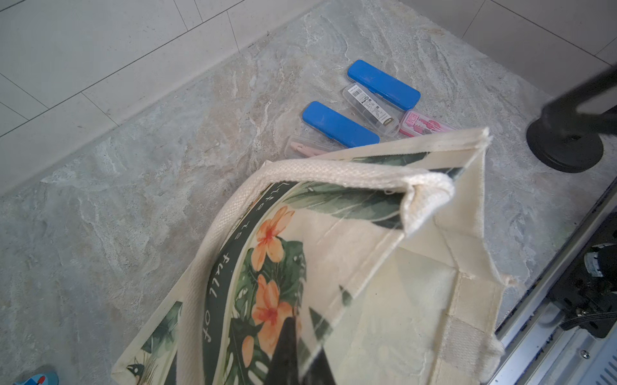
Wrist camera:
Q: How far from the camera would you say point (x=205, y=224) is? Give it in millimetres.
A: Approximately 379mm.
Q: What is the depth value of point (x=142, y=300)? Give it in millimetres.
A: Approximately 341mm.
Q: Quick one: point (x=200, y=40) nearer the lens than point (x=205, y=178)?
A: No.
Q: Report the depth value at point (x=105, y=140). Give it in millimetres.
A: Approximately 448mm.
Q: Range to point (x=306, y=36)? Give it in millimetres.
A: Approximately 533mm.
